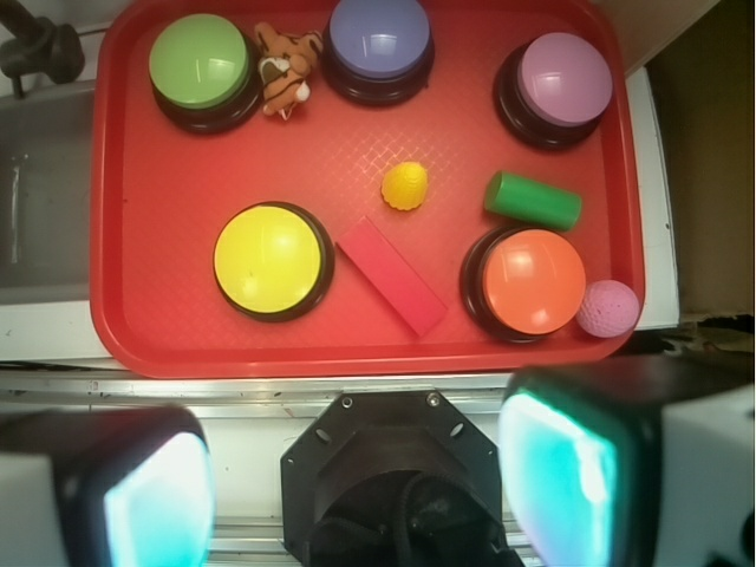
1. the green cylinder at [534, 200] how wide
approx. 2.9 cm
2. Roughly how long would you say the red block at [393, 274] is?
approx. 9.1 cm
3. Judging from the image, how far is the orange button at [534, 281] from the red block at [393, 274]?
approx. 9.4 cm
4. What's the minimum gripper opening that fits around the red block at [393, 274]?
approx. 2.9 cm
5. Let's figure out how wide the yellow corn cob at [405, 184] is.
approx. 3.3 cm
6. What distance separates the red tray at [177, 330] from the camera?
approx. 28.7 cm
